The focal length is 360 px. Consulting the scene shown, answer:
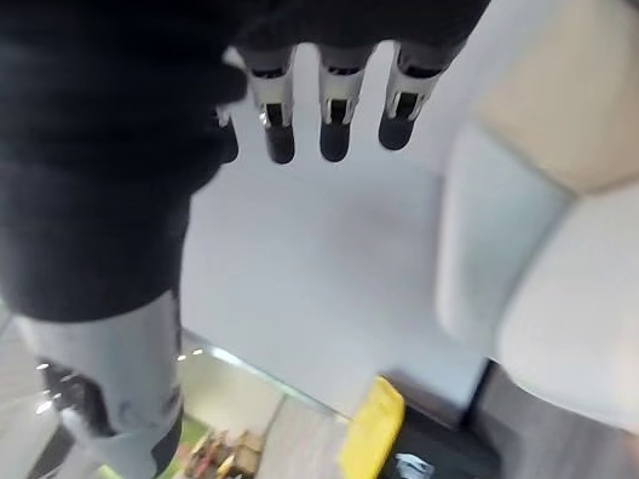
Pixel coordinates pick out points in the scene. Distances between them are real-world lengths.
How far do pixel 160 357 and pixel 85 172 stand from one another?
51 mm

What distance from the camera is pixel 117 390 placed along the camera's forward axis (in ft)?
0.275

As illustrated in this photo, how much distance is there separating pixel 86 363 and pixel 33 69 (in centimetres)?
6.0

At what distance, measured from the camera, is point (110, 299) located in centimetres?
6.9

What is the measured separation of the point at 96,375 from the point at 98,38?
7.0 centimetres

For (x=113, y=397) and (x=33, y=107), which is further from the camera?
(x=113, y=397)

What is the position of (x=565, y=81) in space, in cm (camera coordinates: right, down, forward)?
(44.3, -28.5, 69.4)

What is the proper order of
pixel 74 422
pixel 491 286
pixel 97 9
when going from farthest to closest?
pixel 491 286 → pixel 74 422 → pixel 97 9

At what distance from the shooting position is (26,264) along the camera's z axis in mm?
59

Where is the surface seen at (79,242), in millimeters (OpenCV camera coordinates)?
(-40, 1, 59)

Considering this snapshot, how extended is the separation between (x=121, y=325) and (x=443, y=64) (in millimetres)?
127

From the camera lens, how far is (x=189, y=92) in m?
0.054

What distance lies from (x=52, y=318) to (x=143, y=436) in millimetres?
50

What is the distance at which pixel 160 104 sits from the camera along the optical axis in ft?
0.170

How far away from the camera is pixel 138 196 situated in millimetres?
58

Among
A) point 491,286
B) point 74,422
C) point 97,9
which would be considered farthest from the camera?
point 491,286

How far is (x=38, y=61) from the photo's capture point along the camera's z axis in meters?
0.042

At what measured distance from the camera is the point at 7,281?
0.199 feet

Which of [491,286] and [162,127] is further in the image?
[491,286]

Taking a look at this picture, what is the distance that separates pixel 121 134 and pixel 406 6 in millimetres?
51

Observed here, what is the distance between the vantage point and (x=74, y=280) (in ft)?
0.210

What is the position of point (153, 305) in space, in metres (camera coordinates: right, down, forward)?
(-0.036, 0.014, 0.076)

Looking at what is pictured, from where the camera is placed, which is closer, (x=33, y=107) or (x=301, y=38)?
(x=33, y=107)
